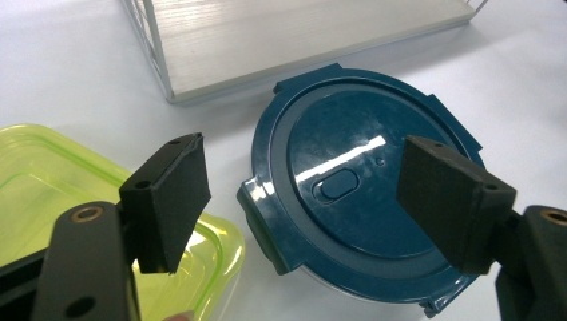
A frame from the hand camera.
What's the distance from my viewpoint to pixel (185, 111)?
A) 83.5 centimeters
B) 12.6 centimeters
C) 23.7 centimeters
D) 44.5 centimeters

C

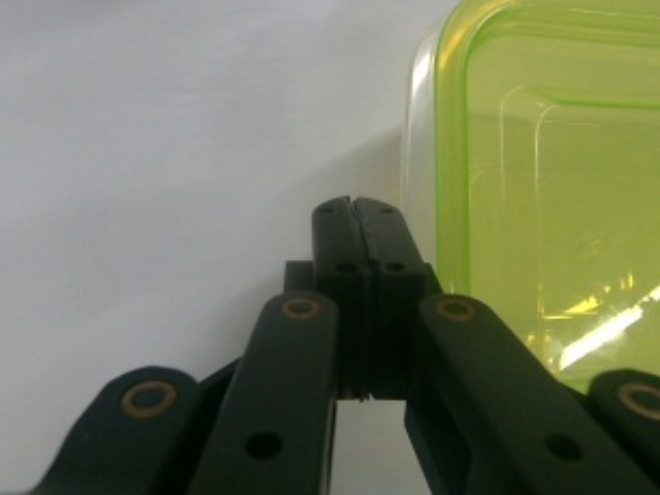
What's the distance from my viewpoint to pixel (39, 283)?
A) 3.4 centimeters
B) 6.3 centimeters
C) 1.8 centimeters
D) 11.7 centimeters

D

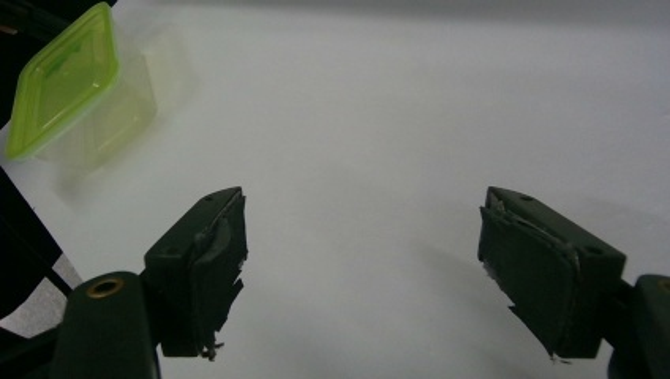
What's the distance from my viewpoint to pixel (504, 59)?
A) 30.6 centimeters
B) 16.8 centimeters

B

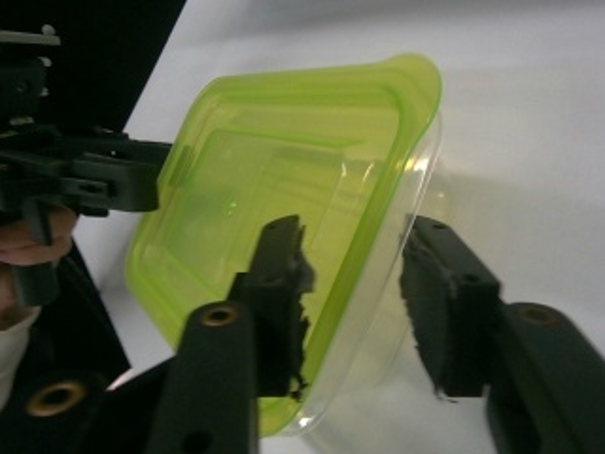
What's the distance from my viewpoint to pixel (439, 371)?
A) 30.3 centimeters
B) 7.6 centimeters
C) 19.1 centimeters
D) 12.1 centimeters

B

